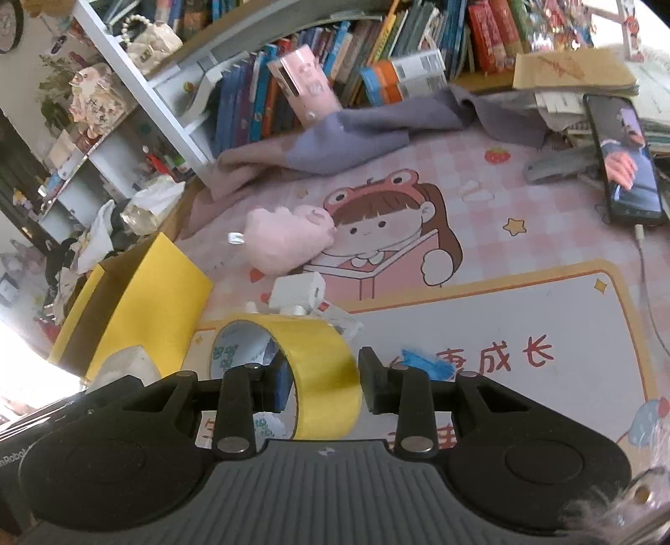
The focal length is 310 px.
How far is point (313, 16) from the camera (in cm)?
51.4
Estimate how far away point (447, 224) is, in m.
0.324
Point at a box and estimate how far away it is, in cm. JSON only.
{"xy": [145, 296], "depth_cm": 34.3}
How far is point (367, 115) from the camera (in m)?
0.445
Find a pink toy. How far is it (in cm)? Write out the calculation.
Position in the image: (282, 239)
Edges: (244, 243), (333, 237)
Apparent size = sqrt((333 - 244)^2 + (243 - 237)^2) = 89 px
Actual size ≈ 10.4 cm
Depth = focal length * actual size / apparent size = 310 * 10.4 / 89 = 36.2 cm
